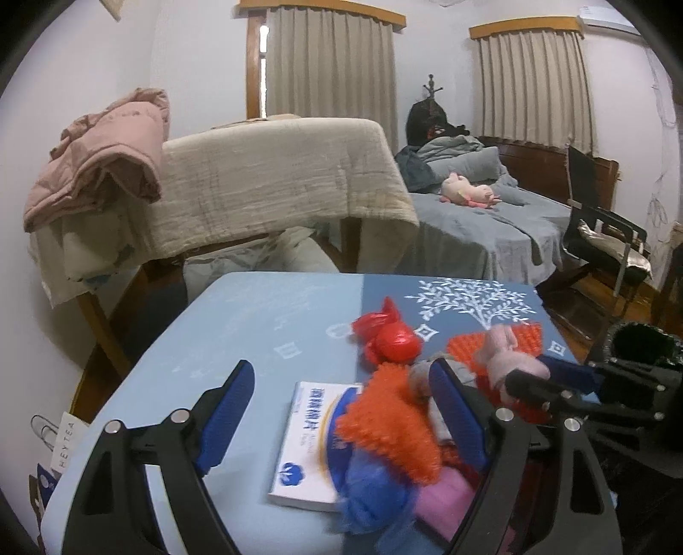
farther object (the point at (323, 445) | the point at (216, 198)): The point at (216, 198)
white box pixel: (307, 443)
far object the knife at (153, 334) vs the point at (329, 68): Not in view
